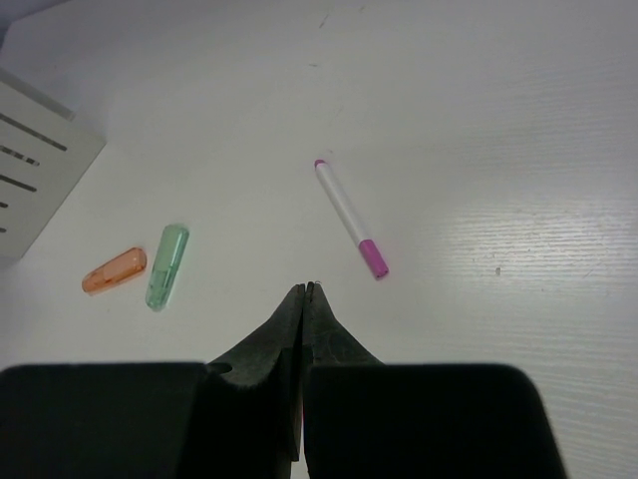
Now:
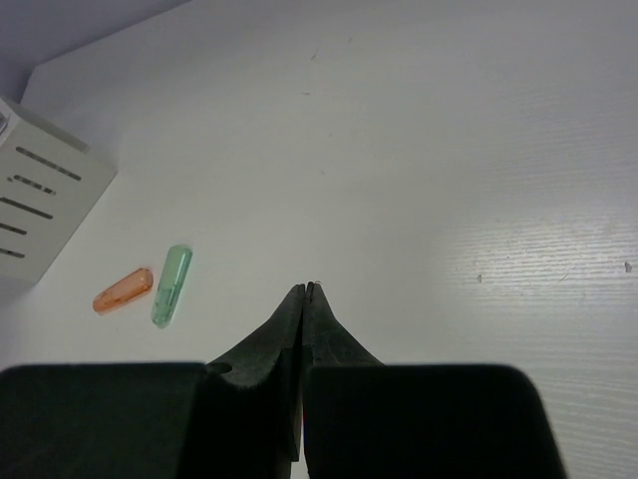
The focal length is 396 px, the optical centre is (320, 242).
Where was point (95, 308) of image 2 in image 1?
[84, 288]
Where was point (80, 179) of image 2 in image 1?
[65, 149]
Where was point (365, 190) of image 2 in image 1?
[377, 172]
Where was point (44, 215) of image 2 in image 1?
[27, 187]
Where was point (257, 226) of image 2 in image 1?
[260, 206]
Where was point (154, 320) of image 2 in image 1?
[148, 303]
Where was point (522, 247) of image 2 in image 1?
[544, 240]
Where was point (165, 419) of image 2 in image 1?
on the gripper
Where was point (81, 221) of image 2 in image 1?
[67, 194]
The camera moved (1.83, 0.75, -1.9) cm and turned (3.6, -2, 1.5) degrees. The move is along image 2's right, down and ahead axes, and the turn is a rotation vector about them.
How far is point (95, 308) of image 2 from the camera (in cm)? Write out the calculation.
Same point in image 1: (84, 288)
Lens distortion: small
With the camera's turn undone = (84, 288) rotated by (-3.6, 2, -1.5) degrees = (102, 318)
Shift in y = 318 − 308 = 10 px
Pixels from centre = 318 − 242 = 76 px
Depth = (focal length × move down − pixels from centre × move ahead) / shift = (396 × 0.75 − 76 × (-1.9)) / 10 = (297 − (-144.4)) / 10 = 441.4 / 10 = 44.1 cm
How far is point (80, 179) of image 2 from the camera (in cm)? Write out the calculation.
Same point in image 1: (65, 149)
Lens distortion: small
With the camera's turn undone = (65, 149) rotated by (-3.6, 2, -1.5) degrees = (85, 183)
Shift in x = 85 − 80 = 5 px, too small to triangulate
Depth ≈ 50.6 cm
